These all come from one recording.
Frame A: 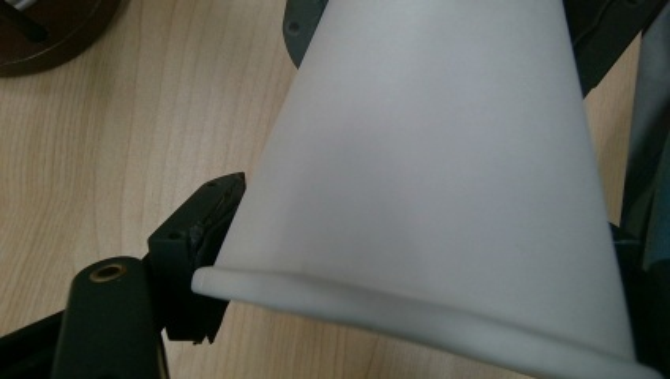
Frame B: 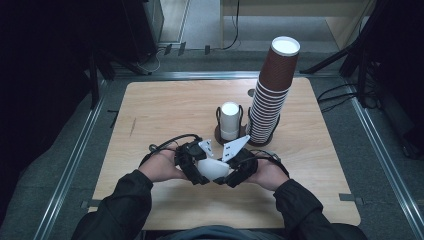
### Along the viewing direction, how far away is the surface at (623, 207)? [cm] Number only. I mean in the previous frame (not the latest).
17.8

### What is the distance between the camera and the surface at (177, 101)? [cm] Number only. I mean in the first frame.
15.6

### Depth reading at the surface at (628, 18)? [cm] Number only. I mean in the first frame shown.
6.9

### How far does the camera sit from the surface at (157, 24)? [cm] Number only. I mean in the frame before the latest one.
15.7

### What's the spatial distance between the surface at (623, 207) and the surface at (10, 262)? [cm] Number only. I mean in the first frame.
29.1

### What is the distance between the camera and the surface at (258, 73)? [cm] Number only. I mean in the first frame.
16.1

